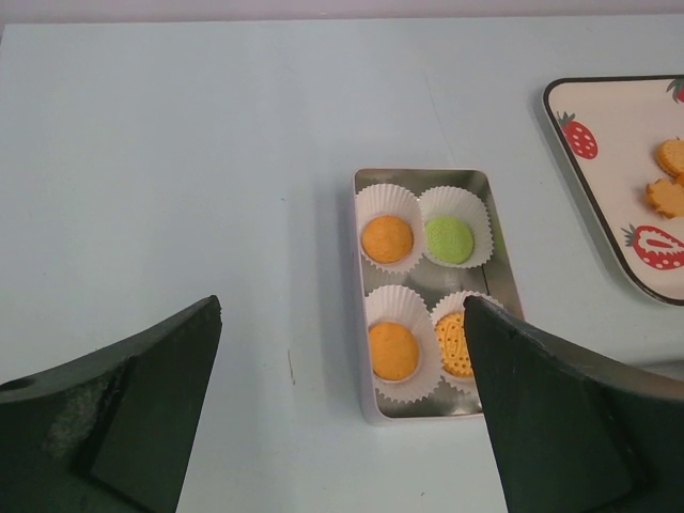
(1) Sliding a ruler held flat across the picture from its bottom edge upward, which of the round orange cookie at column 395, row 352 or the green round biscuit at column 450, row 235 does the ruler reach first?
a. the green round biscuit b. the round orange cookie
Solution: b
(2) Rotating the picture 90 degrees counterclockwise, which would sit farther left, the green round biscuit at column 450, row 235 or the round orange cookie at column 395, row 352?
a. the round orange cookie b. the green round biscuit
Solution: b
